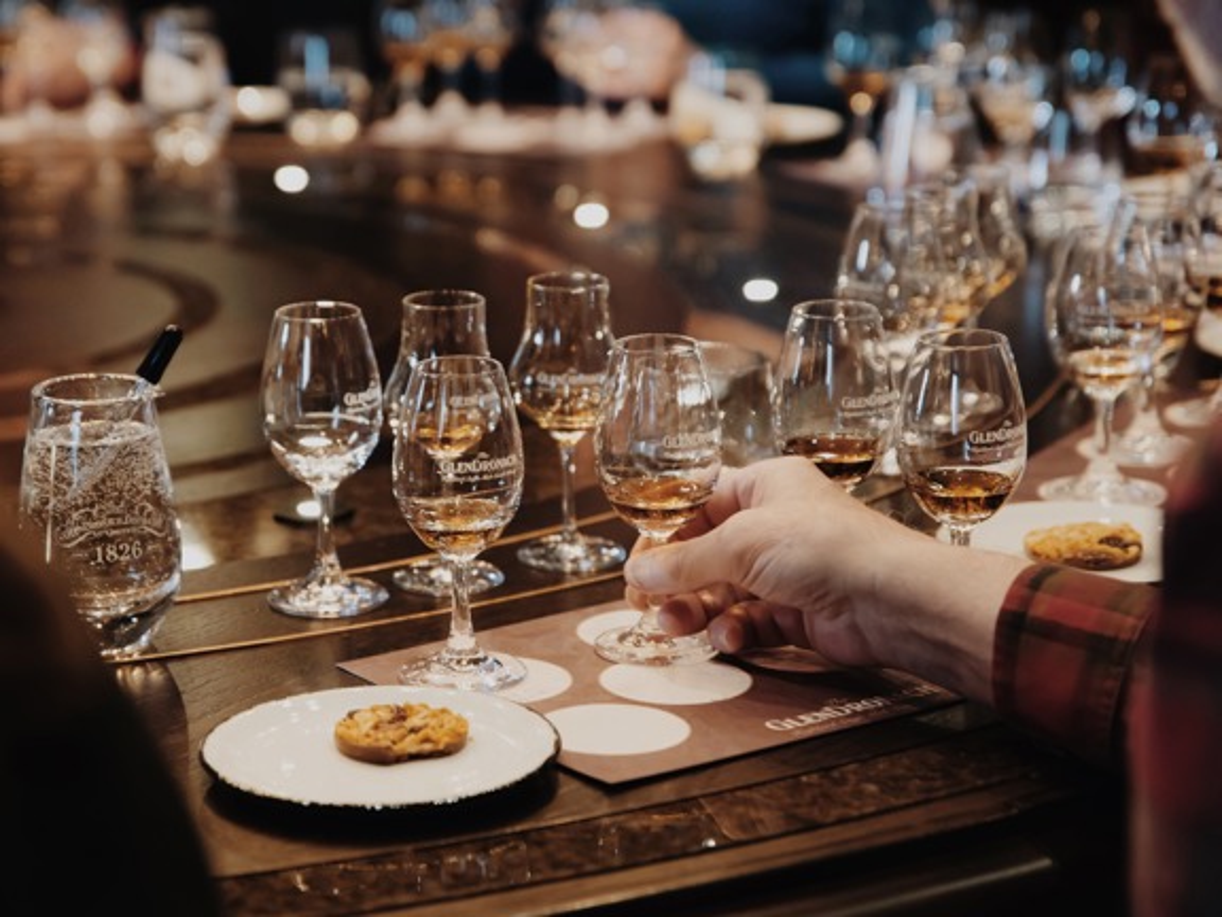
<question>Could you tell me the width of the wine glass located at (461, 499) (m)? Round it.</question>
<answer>0.06 m.</answer>
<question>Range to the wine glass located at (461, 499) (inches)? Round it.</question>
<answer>54 in.</answer>
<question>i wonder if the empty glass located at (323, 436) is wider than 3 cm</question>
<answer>Yep.</answer>
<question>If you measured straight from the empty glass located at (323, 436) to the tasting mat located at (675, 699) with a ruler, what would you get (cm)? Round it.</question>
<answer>26 cm.</answer>
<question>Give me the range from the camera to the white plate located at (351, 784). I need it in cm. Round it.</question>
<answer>124 cm.</answer>
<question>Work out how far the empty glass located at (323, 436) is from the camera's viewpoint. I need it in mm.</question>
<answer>1513 mm.</answer>
